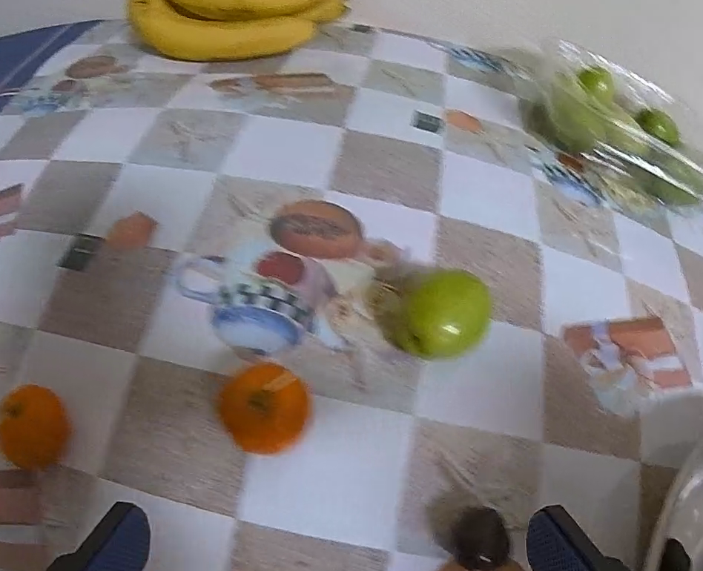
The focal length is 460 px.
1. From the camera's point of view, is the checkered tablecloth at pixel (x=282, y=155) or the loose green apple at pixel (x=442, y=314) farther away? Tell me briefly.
The checkered tablecloth lies farther out.
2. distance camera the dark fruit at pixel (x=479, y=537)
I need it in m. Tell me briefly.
It's 0.155 meters away.
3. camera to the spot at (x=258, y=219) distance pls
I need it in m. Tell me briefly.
About 0.250 meters from the camera.
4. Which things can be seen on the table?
Bananas, oranges, green fruit, a plastic bag, a dark round item, part of a white dish
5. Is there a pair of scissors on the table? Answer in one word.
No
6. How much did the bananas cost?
Can't tell from the photo
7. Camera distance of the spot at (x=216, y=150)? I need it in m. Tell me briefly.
That's 0.279 meters.
